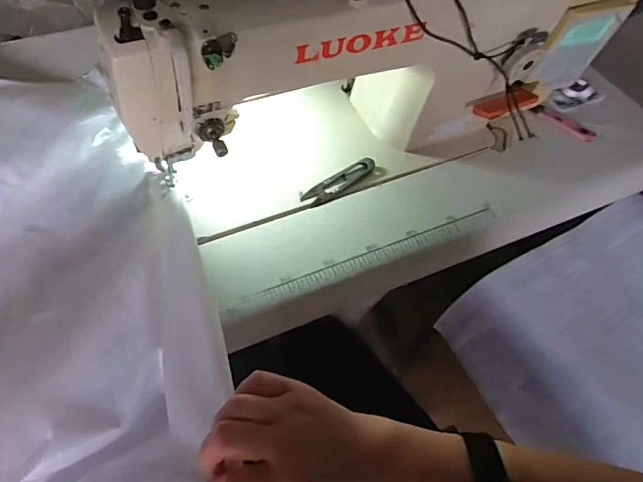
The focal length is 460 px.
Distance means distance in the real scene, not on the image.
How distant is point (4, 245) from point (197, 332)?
0.219 metres

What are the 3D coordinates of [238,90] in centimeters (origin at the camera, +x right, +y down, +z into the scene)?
(-7.1, -12.9, 38.1)

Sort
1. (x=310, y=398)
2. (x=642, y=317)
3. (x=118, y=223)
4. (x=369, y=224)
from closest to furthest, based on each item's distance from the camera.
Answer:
(x=310, y=398) < (x=118, y=223) < (x=369, y=224) < (x=642, y=317)

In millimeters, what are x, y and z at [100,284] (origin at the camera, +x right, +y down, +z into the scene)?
(-211, 42, 419)

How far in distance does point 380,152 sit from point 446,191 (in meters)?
0.088

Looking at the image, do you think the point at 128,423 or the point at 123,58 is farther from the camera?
the point at 128,423

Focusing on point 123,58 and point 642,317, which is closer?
point 123,58

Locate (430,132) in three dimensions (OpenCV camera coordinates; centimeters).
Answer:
(12.8, -13.6, 59.1)

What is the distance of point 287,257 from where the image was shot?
0.491 metres

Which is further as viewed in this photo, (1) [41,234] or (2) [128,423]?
(1) [41,234]

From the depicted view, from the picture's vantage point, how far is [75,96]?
19.82 inches

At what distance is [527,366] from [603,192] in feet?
0.926

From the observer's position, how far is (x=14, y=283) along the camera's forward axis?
399 millimetres

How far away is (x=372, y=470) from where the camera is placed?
1.187 ft

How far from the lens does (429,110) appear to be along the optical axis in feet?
1.818

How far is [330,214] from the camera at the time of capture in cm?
52.8

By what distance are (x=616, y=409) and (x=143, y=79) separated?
0.840 metres

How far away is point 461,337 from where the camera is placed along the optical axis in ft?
2.896

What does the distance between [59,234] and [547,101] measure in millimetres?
650

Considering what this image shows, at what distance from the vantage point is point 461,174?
599 millimetres

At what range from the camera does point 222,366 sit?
0.390 m

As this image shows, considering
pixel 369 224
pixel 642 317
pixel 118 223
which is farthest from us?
pixel 642 317

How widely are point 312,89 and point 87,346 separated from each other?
0.418 metres
